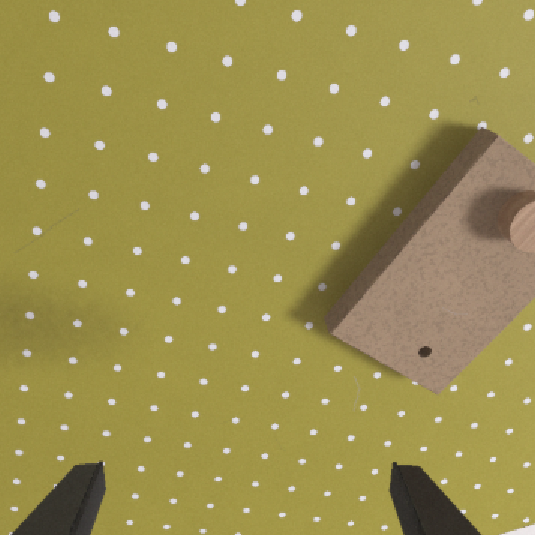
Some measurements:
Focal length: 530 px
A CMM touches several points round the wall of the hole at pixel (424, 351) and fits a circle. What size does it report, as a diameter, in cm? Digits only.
0.5

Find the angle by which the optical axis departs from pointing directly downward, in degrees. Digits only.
26

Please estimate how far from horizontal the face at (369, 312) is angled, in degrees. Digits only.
0

